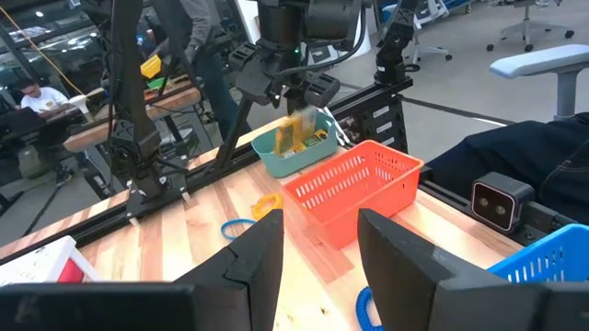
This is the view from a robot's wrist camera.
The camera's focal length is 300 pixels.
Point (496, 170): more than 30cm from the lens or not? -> Yes.
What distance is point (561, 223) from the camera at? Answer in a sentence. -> The estimated depth of point (561, 223) from the camera is 25.7cm.
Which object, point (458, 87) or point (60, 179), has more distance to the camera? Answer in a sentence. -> In terms of distance to the camera, between point (458, 87) and point (60, 179) the larger belongs to point (60, 179).
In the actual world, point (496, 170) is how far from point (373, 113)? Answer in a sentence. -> From point (496, 170) to point (373, 113) it is 30.4cm.
